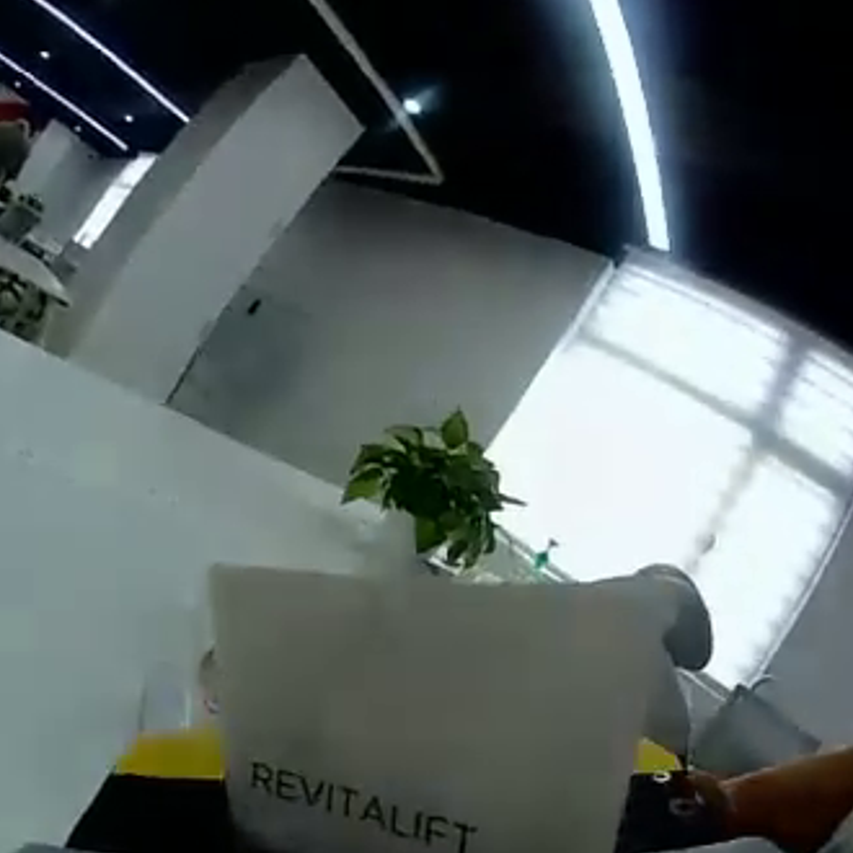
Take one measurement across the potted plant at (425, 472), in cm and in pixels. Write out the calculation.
Real size ≈ 31.0 cm
Edge pixels: (381, 442), (493, 518)
Size in pixels = sqrt((493 - 381)^2 + (518 - 442)^2) = 135 px
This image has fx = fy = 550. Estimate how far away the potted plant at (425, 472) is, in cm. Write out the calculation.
Distance from the camera = focal length * real size / size in pixels = 550 * 31.0 / 135 = 126.3 cm
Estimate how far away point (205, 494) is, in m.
0.839
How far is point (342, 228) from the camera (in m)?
3.621
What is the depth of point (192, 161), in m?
2.352
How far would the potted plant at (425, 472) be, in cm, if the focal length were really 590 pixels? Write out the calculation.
Distance from the camera = focal length * real size / size in pixels = 590 * 31.0 / 135 = 135.5 cm
